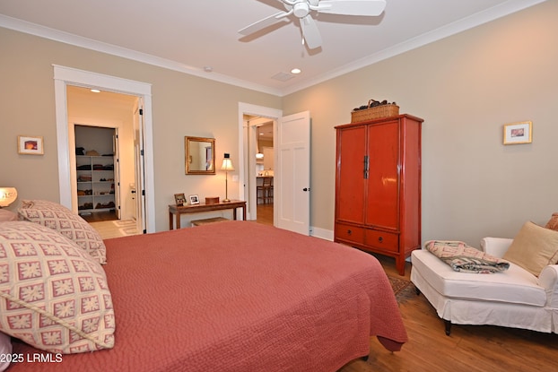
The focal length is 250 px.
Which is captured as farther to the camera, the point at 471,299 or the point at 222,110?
the point at 222,110

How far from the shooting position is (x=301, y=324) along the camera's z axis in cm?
104

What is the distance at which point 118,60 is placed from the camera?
3.36m

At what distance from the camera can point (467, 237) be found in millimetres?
2901

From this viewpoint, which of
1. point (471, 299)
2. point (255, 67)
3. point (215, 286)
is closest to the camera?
point (215, 286)

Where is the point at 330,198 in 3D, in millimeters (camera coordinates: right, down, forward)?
(885, 215, 4325)

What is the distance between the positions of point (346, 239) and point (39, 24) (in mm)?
4459

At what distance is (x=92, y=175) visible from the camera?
6.95m

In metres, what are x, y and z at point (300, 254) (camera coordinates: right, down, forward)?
(0.14, 0.44, 1.61)

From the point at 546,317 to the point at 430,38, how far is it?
9.91 feet

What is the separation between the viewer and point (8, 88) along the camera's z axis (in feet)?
8.93

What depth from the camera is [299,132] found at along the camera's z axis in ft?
15.0

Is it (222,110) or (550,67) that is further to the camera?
(222,110)

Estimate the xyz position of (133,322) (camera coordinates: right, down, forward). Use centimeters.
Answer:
(-51, 47, 87)

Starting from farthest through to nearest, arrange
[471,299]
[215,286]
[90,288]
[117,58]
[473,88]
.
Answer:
[117,58] > [473,88] > [471,299] > [215,286] > [90,288]

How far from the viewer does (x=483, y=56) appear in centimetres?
273

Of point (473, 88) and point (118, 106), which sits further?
point (118, 106)

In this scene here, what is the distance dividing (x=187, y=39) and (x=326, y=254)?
3.10 m

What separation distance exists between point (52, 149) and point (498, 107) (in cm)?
502

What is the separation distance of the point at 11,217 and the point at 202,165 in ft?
8.96

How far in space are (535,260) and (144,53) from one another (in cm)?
479

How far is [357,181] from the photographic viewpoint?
3.36 m

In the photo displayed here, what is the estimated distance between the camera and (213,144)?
4.25m
